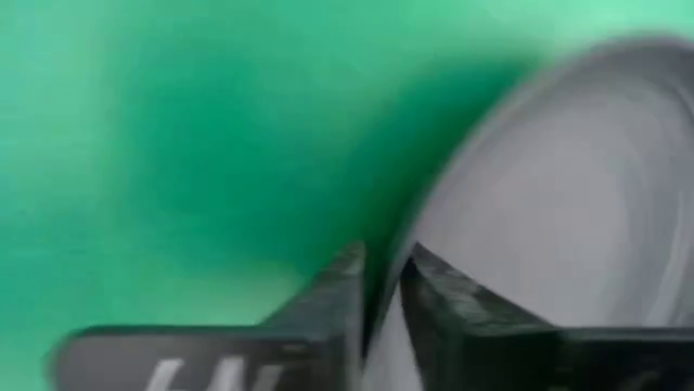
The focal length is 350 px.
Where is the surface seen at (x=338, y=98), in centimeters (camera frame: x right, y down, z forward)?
(-0.3, -3.0, 10.4)

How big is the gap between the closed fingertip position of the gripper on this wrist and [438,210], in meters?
0.029

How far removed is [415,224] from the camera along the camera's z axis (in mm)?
121

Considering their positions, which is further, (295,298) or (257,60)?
(257,60)

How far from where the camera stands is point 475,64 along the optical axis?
121 mm

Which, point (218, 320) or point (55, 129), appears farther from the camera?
point (218, 320)

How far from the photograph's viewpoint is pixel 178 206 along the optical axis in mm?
94

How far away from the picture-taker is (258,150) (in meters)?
0.098

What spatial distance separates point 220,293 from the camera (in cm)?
10.4

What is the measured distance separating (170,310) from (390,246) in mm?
71

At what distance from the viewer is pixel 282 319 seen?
61mm

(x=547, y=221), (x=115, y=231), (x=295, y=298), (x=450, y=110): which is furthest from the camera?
(x=547, y=221)

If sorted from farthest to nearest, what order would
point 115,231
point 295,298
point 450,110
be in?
point 450,110
point 115,231
point 295,298

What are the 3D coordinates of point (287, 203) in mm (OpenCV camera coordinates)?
(-19, 1, 106)

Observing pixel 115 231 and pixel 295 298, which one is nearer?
pixel 295 298

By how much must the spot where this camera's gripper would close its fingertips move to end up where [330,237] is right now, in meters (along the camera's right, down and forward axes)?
(-0.016, -0.007, 0.005)

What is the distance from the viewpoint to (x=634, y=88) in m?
0.137

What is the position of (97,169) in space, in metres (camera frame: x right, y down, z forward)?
(-0.061, -0.007, 0.084)

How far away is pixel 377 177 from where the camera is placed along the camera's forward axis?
116 mm

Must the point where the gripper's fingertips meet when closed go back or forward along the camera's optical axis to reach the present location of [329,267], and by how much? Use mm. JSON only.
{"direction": "back", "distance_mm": 26}

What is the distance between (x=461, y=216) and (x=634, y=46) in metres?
0.089

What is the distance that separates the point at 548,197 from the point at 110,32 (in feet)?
0.507

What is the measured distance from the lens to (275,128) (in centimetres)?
9.9

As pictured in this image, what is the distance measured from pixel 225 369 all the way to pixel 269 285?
77 millimetres

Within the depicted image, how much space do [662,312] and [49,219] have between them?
25.3cm

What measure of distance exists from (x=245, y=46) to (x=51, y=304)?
0.082 meters

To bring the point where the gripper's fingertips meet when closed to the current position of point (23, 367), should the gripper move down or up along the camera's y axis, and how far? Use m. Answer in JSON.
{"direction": "down", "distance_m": 0.023}
